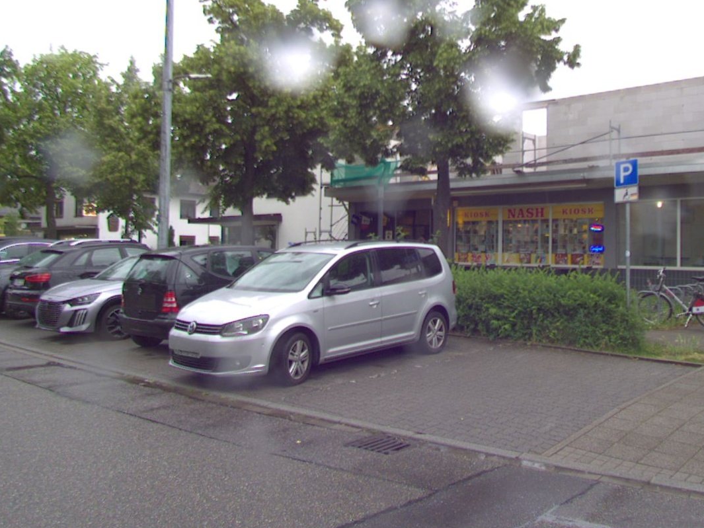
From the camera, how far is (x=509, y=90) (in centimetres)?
1564

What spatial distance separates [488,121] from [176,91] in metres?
10.2

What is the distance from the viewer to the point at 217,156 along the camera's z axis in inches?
828

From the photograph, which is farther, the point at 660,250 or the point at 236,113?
the point at 236,113

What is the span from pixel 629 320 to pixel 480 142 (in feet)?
23.2

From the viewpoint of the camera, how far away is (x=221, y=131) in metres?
20.8

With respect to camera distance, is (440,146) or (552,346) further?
(440,146)

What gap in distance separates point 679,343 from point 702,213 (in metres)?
13.6

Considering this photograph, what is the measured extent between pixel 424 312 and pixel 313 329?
207cm

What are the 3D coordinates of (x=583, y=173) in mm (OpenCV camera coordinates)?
(7040, -2664, 19417)

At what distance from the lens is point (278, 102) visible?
20.9 m

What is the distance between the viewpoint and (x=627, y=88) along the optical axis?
767 inches

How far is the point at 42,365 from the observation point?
9802 millimetres

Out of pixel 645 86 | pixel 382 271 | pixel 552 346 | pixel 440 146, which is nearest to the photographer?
pixel 382 271

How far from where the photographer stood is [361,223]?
27.9 m

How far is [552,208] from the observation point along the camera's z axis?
72.0ft

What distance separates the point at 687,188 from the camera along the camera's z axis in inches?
732

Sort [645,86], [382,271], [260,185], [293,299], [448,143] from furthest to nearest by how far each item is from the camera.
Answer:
1. [260,185]
2. [645,86]
3. [448,143]
4. [382,271]
5. [293,299]

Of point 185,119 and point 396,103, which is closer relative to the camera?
point 396,103

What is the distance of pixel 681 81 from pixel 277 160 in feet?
46.4

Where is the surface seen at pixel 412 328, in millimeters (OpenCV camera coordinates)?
(854, 866, 9206)

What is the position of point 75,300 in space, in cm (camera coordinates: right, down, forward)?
(-453, 57, 1139)

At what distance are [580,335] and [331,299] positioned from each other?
13.5 ft
